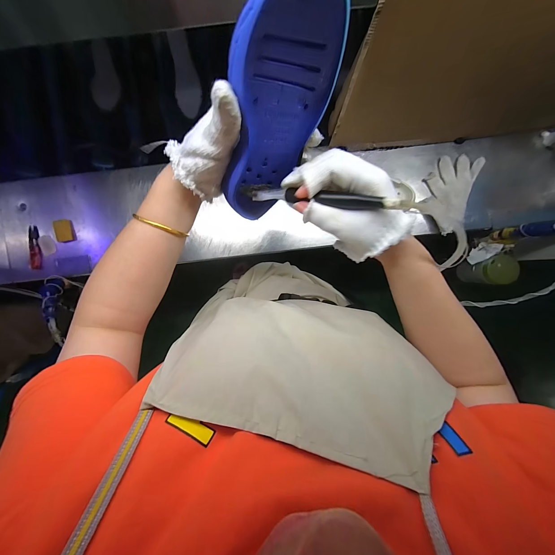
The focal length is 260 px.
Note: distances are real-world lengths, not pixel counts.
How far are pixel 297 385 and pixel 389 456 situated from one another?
0.237ft

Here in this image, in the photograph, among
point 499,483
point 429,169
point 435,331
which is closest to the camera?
point 499,483

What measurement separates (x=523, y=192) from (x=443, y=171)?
23.2 centimetres

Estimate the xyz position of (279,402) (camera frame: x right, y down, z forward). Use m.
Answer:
(0.002, 0.089, 0.182)

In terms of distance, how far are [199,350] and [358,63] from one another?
1.398 ft

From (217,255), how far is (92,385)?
1.416ft

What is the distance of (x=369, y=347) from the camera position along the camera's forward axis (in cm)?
23.1

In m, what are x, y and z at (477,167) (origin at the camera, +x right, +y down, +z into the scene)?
(0.467, -0.257, 0.597)

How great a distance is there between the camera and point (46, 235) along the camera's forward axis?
614 millimetres

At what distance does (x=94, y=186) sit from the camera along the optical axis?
0.643 m

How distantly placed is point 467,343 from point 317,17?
0.312 meters

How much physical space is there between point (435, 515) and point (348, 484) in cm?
4.9

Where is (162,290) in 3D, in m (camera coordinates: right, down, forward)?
(-0.143, 0.016, 0.318)

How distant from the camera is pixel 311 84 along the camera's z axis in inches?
8.50

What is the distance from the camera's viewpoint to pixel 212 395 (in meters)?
0.186

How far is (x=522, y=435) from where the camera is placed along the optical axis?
0.206 m

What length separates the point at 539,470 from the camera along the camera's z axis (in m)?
0.180

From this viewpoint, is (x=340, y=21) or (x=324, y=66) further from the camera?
(x=324, y=66)

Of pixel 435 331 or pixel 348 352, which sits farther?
pixel 435 331

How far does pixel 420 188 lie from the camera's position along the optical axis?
616mm

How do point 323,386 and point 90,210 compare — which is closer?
point 323,386

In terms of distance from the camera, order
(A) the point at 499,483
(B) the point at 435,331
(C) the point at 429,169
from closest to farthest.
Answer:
(A) the point at 499,483 → (B) the point at 435,331 → (C) the point at 429,169

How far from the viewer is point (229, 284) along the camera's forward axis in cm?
45.6
